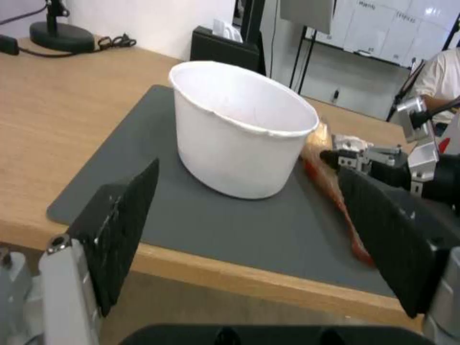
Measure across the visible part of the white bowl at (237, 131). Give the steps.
Physical size ≈ 17.8 cm
Edge pixels: (174, 97), (295, 162)
Apparent size = √((295 − 174)² + (162 − 97)²) = 137 px
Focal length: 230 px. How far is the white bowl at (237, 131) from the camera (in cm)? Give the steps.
Distance = focal length × physical size ÷ apparent size = 230 × 17.8 ÷ 137 = 29.9 cm
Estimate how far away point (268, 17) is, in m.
2.72
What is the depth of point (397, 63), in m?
2.81
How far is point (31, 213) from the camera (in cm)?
23.5
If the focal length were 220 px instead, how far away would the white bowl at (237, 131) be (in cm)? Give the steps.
Distance = focal length × physical size ÷ apparent size = 220 × 17.8 ÷ 137 = 28.6 cm
